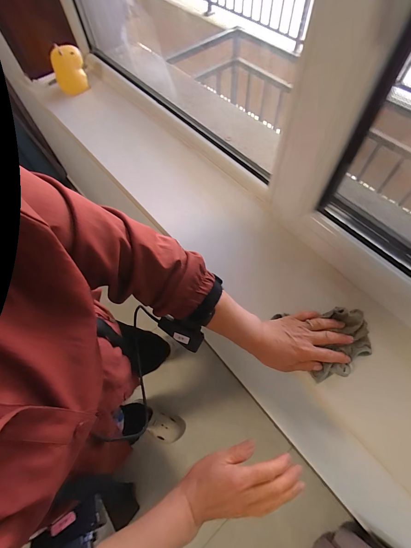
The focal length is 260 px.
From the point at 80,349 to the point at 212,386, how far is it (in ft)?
3.294

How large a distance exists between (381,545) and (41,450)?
112.4cm

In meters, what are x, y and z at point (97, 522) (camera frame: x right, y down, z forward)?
(-0.115, 0.266, 0.281)

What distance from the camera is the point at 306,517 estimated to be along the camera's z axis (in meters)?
0.927

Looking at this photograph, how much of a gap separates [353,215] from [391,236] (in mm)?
65

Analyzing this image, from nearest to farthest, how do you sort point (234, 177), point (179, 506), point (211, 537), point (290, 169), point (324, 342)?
point (179, 506) < point (324, 342) < point (290, 169) < point (234, 177) < point (211, 537)

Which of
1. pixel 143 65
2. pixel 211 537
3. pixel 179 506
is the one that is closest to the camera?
pixel 179 506

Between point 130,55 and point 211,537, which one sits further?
point 211,537

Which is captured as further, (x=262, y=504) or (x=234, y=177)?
(x=234, y=177)

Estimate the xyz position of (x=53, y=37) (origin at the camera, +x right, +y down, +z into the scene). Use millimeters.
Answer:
(-402, -624, 692)

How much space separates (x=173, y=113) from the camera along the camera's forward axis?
626mm

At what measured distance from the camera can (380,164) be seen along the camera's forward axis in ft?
3.845

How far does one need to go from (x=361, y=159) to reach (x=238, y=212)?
3.156 ft

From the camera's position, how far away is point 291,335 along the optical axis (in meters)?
0.380

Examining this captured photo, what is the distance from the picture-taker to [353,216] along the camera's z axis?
432 millimetres

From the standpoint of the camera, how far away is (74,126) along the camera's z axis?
805 mm

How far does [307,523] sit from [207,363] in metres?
0.638

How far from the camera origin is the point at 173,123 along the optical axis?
62.8cm

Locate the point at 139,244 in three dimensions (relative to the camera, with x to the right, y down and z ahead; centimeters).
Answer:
(-7.0, -3.1, 27.9)

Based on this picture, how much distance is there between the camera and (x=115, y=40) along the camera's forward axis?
27.58 inches

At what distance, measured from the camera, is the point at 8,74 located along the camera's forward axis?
2.552 ft

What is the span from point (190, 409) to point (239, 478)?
854 mm

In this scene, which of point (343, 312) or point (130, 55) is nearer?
point (343, 312)
